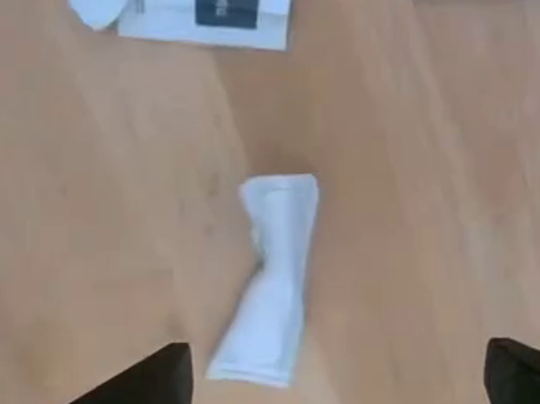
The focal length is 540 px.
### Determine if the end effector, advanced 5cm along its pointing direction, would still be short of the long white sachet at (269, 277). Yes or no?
yes

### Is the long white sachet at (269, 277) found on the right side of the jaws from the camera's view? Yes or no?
no

